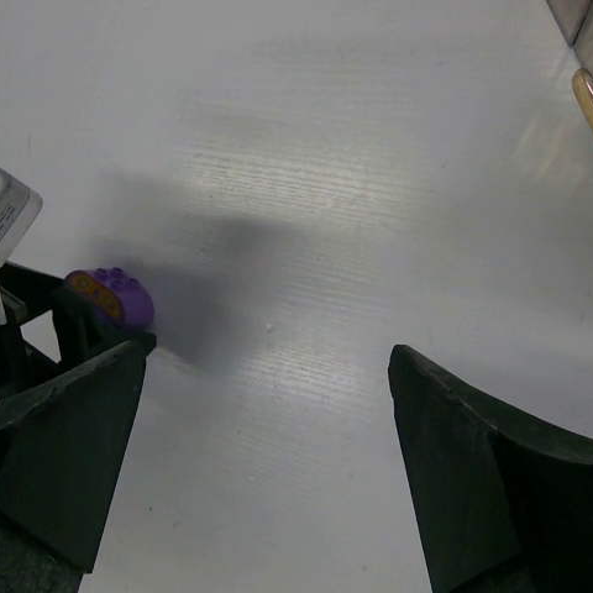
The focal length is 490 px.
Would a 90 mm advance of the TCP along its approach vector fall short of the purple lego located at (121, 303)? yes
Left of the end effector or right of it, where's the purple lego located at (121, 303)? left
